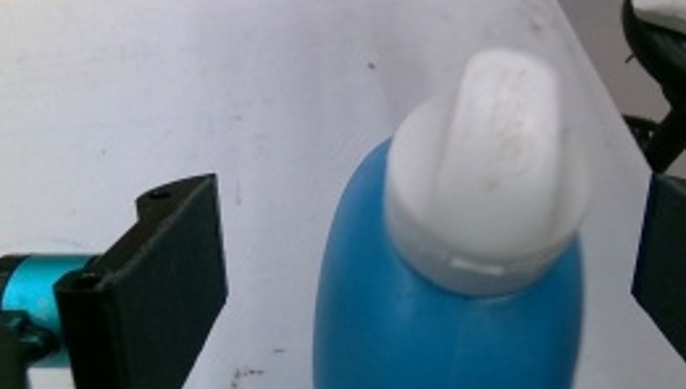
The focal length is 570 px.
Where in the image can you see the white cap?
[495, 169]
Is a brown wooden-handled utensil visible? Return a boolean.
false
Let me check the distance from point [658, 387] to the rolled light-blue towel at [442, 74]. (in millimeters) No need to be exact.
I don't see any rolled light-blue towel in this image.
